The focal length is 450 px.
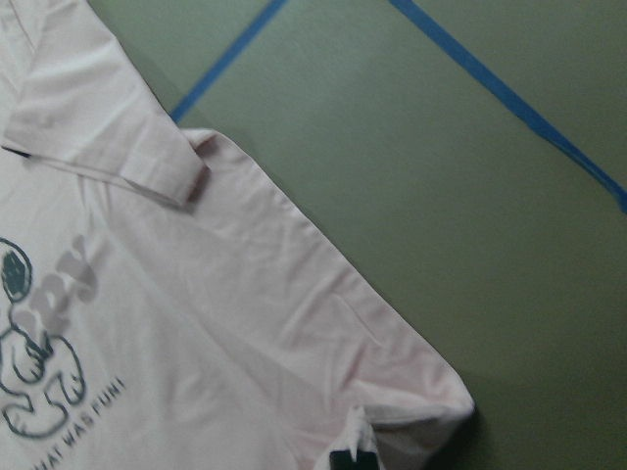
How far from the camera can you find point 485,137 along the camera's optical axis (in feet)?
0.94

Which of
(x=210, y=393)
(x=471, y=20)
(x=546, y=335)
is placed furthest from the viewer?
(x=210, y=393)

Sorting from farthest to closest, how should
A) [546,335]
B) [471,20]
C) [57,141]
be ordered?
[57,141], [471,20], [546,335]

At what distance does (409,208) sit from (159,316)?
193mm

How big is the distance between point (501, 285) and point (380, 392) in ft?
0.33

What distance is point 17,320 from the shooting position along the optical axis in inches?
14.02

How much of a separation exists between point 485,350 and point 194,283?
20.0 cm

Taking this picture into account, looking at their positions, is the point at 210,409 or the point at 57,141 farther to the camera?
the point at 57,141

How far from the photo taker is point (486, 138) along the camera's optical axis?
0.941ft

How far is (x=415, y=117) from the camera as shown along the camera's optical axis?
0.30 m

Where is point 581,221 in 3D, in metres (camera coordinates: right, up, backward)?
(0.160, 0.007, -0.271)

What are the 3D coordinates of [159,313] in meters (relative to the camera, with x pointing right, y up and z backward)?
(-0.112, -0.058, -0.327)

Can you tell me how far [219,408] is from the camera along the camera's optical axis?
312 mm

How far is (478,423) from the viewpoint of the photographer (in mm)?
276

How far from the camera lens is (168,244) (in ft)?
1.10

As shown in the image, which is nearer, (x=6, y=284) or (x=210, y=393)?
(x=210, y=393)

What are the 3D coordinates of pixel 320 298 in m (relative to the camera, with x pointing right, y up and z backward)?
(0.004, -0.043, -0.303)

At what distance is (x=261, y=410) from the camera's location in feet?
0.99

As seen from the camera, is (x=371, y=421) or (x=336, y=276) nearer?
(x=371, y=421)

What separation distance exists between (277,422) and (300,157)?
0.590 ft

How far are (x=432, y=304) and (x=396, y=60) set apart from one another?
0.536ft

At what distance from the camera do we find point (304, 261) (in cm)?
30.9

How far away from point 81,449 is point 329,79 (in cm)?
32.5
